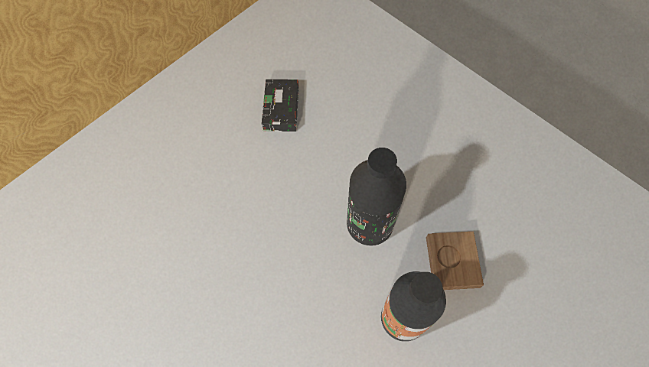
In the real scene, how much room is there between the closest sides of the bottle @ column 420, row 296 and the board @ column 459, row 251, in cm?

~2.4 cm

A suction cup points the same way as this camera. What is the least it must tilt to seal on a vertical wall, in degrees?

~65 deg

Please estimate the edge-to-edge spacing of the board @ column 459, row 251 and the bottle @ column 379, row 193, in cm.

~4.5 cm

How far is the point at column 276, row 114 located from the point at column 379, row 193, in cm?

~26.1 cm

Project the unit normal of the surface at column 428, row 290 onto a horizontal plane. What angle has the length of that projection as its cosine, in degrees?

~90 deg

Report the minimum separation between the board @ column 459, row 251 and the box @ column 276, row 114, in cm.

~24.6 cm

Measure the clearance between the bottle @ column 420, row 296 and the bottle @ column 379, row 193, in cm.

~7.1 cm

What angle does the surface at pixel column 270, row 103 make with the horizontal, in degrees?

~0 deg

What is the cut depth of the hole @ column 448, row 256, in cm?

~0.5 cm

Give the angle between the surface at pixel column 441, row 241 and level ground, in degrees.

~0 deg

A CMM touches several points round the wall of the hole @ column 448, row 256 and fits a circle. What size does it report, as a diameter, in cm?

~3.0 cm

